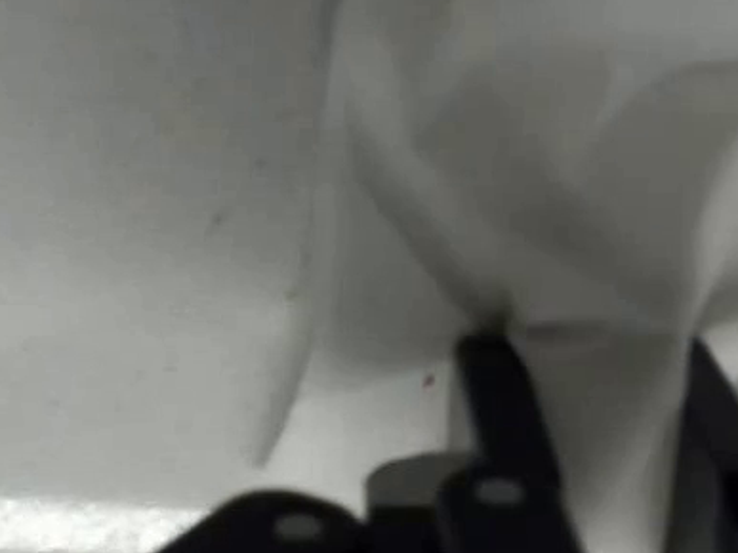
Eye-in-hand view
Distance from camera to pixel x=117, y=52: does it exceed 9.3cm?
Yes
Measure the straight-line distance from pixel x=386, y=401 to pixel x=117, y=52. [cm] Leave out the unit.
5.3
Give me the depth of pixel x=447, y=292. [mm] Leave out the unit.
166
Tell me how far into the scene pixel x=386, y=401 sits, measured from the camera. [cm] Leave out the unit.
17.1
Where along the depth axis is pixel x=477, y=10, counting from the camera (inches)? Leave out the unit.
6.1
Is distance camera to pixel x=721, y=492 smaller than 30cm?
Yes
